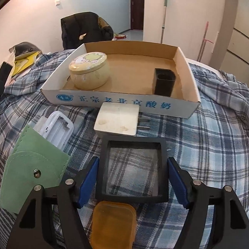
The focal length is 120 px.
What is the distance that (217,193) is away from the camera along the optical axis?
52 mm

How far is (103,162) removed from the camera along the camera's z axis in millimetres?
111

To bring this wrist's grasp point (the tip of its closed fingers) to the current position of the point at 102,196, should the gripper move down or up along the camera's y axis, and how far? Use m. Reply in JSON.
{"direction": "down", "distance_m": 0.027}

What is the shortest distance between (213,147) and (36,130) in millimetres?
253

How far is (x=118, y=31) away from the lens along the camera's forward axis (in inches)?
104.08

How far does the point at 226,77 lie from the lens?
0.718 feet

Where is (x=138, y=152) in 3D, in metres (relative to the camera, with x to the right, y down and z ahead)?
(0.016, 0.033, 0.133)

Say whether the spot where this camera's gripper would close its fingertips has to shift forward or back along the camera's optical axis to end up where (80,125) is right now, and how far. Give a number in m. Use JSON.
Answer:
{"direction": "forward", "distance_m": 0.027}

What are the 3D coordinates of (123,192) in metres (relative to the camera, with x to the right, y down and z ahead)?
(-0.002, 0.071, 0.109)

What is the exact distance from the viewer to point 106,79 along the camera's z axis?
0.638 feet

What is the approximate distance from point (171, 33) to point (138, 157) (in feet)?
5.12

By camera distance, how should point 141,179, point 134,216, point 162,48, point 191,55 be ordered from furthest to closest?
point 191,55 > point 162,48 > point 141,179 > point 134,216

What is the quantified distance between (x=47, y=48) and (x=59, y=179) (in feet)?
6.37

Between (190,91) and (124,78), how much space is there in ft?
0.39

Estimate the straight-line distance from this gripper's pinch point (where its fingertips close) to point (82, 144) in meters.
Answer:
0.07

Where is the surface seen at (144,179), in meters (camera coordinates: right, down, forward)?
(0.021, 0.059, 0.116)

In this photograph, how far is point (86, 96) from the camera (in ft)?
0.49

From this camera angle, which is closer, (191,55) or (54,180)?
(54,180)

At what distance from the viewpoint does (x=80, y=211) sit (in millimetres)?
96

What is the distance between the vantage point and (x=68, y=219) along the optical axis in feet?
0.14

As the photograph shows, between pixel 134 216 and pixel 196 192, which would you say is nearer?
pixel 196 192

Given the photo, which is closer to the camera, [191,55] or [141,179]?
[141,179]

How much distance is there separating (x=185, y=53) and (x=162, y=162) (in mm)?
1600

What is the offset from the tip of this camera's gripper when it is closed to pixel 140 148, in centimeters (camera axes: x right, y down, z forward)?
(0.9, -1.2, 0.4)

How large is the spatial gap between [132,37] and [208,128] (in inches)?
130.63

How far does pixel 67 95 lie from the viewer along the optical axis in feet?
0.50

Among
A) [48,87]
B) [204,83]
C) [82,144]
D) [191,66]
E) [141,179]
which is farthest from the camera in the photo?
[191,66]
